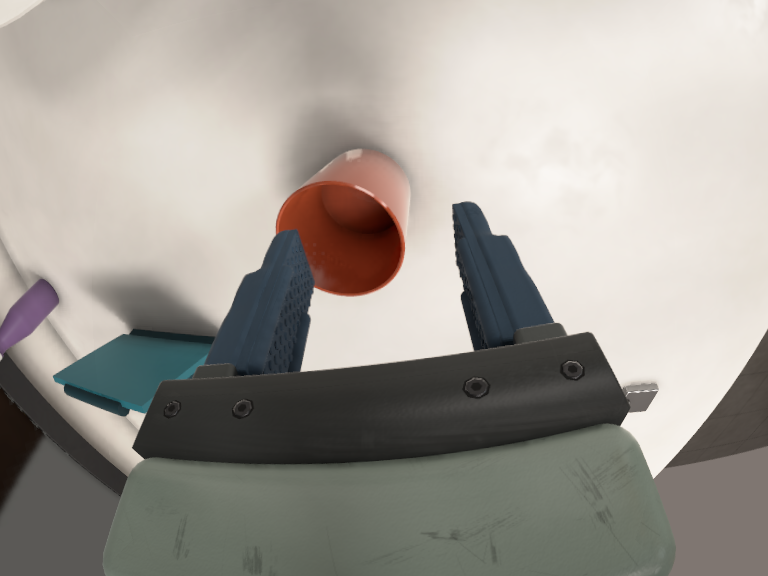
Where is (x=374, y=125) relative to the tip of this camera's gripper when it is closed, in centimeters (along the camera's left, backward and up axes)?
(0.4, -8.1, 9.1)

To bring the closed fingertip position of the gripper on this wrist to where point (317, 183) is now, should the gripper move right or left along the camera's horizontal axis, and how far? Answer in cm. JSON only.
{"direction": "left", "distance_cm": 3.2}

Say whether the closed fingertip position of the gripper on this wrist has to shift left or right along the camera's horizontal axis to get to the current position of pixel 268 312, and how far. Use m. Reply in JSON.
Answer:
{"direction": "left", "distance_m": 0.032}

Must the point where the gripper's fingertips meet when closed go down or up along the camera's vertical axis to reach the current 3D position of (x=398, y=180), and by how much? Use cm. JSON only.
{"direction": "up", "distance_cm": 4.9}

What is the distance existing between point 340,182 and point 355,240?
8.9 centimetres

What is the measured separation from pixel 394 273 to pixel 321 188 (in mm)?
94

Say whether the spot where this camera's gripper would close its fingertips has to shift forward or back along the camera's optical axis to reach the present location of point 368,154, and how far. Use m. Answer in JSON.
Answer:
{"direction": "forward", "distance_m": 0.079}

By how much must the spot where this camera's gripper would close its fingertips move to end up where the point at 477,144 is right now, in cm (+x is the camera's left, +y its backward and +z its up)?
(-6.4, -7.6, 7.7)

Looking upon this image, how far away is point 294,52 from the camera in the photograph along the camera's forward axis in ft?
0.680

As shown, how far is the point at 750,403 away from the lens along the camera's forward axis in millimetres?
1527

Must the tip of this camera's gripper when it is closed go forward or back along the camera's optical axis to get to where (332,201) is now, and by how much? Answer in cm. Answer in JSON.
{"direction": "forward", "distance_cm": 11.2}

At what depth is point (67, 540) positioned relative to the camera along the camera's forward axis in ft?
1.397

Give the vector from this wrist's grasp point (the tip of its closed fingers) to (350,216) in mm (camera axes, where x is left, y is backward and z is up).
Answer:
(23, -117, 35)

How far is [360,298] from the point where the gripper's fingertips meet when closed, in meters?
0.180

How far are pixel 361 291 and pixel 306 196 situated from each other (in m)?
0.072

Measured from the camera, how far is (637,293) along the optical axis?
0.273 meters

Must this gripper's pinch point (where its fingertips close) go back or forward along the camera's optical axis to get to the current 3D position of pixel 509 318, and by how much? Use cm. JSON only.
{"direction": "back", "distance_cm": 6.7}

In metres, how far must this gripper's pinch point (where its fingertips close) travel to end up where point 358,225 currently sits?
0.125

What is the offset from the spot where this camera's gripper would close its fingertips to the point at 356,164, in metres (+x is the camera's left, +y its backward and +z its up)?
(0.014, -0.057, 0.055)

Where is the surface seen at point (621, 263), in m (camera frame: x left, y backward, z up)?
(-0.193, -0.259, 0.020)
